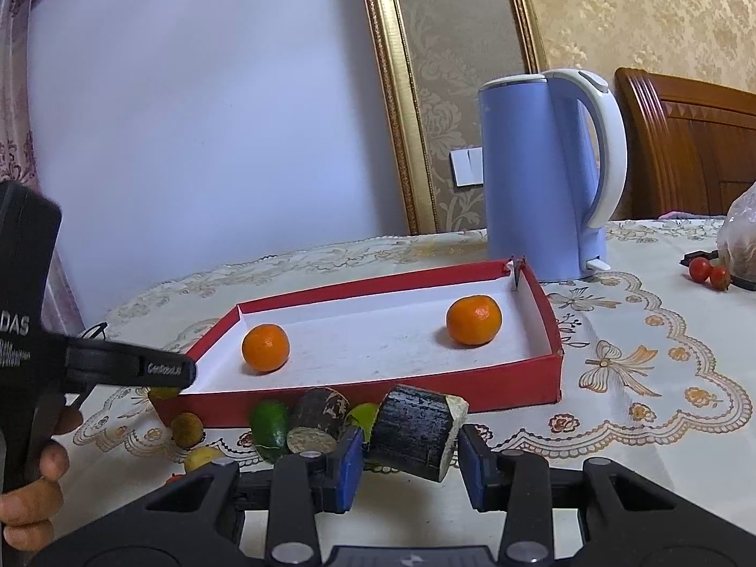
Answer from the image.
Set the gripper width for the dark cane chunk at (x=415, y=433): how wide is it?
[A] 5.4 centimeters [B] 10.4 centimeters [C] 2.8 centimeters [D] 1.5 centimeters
C
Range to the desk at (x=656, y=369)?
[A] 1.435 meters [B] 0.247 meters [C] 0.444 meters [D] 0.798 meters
B
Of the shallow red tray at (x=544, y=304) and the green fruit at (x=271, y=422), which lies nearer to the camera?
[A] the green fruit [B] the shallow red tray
A
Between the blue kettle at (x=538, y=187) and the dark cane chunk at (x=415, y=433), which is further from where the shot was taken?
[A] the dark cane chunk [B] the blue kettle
B
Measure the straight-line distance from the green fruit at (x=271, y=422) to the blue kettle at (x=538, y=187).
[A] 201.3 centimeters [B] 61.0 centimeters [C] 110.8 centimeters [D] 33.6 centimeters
D
